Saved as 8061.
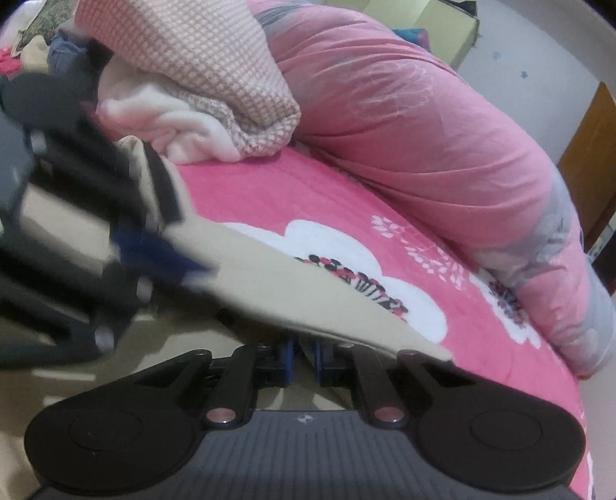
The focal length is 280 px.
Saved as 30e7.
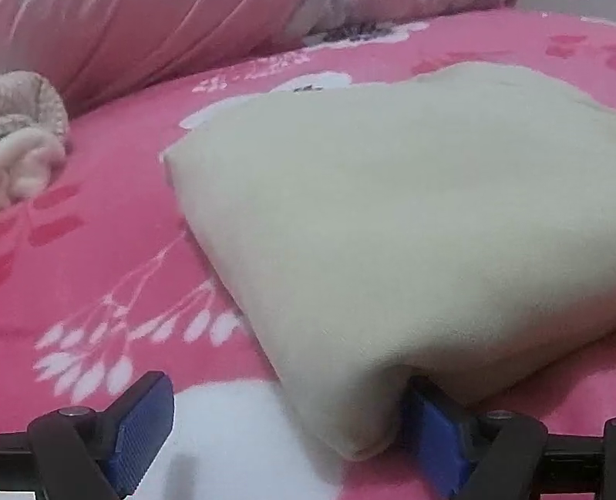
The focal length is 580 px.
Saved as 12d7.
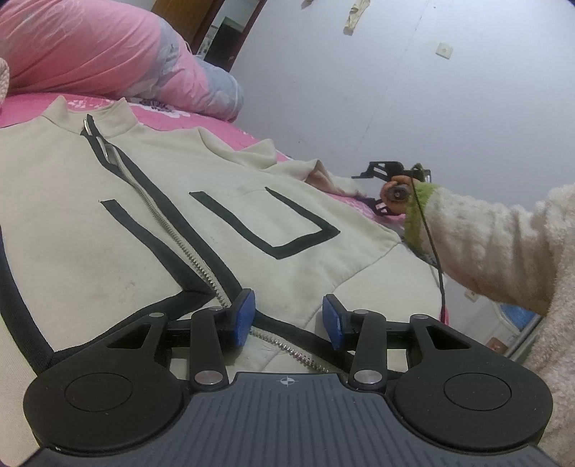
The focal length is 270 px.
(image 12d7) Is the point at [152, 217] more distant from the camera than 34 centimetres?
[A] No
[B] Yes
[A]
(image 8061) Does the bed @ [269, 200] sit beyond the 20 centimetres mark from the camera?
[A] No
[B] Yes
[B]
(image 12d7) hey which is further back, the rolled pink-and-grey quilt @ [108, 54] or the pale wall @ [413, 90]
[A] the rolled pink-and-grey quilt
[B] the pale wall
[B]
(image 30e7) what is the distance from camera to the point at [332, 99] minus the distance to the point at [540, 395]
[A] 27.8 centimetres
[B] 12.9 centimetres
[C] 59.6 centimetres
[B]
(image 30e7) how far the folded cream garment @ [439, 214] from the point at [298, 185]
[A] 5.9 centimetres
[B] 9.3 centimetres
[A]
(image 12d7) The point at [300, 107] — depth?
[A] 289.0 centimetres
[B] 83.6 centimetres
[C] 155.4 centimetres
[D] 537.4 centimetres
[C]
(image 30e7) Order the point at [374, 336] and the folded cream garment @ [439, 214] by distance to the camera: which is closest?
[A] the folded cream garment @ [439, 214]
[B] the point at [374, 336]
[B]
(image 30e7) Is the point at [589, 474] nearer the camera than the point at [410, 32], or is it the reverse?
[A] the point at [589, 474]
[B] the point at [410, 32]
[A]
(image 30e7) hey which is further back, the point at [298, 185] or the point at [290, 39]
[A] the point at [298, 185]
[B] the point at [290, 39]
[B]
